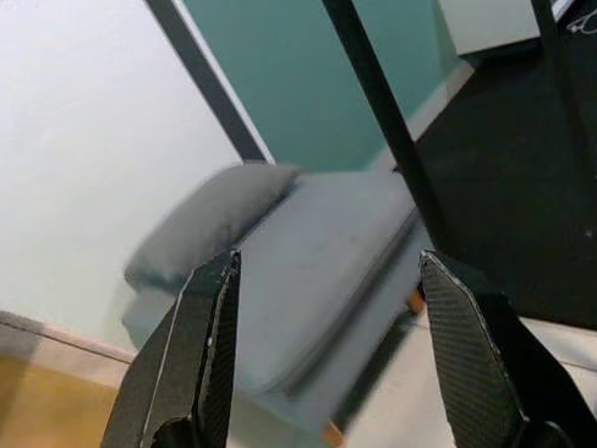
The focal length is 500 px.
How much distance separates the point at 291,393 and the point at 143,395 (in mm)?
784

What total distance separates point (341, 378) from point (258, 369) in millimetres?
145

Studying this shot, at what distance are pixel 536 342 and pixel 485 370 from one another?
0.01m

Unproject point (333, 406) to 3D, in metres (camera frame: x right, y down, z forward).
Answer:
(0.058, 0.310, 0.863)

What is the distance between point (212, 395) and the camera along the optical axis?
0.07 meters

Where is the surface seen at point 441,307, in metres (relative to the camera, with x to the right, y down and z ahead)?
(0.029, 0.017, 0.102)

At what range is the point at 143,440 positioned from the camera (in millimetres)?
67

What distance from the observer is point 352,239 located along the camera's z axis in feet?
3.07

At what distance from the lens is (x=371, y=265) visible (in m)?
0.88

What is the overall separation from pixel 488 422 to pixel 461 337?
16 mm

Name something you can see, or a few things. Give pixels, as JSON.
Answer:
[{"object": "grey sofa", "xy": [302, 268]}]

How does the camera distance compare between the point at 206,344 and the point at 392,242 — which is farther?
the point at 392,242

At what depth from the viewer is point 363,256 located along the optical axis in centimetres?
89.1

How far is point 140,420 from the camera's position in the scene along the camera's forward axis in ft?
0.23

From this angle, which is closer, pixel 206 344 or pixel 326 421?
pixel 206 344

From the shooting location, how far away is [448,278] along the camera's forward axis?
0.324 ft

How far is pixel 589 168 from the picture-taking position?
62.5cm
